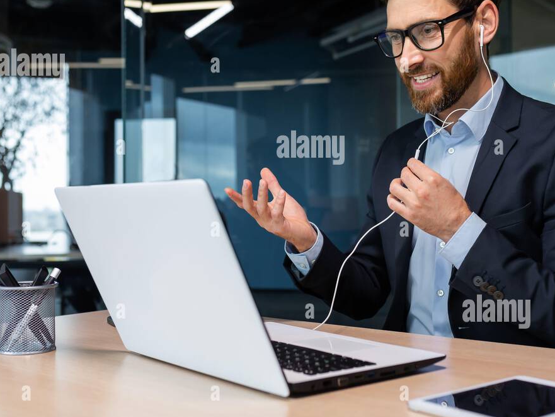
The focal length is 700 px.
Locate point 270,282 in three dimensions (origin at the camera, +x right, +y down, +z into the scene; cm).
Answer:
(-4, 42, 397)

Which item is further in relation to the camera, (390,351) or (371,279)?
(371,279)

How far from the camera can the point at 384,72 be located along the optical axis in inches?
151

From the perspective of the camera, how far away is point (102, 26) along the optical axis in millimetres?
4056

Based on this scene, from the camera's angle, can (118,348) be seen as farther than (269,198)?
No

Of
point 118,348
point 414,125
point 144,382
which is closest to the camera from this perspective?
point 144,382

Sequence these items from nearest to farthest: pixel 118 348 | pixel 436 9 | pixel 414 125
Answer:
pixel 118 348
pixel 436 9
pixel 414 125

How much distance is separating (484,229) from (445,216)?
82 millimetres

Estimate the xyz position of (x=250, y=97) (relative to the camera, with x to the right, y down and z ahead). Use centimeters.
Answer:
(-15, -63, 396)

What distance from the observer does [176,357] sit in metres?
1.07

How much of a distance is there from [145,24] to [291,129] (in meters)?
1.01

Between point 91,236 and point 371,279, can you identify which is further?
point 371,279

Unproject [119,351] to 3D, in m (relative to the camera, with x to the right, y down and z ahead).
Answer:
(-0.28, 0.25, 1.25)

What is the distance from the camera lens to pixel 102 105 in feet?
13.1

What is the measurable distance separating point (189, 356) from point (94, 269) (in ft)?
0.85

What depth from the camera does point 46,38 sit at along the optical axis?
3.98 meters

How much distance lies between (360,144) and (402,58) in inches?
86.1

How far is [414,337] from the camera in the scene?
133cm

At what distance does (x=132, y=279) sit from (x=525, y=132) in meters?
0.99

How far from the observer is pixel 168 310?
1.01m

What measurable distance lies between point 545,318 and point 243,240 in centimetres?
275

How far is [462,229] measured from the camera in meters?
1.34

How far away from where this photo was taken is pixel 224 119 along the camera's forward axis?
3.97 m
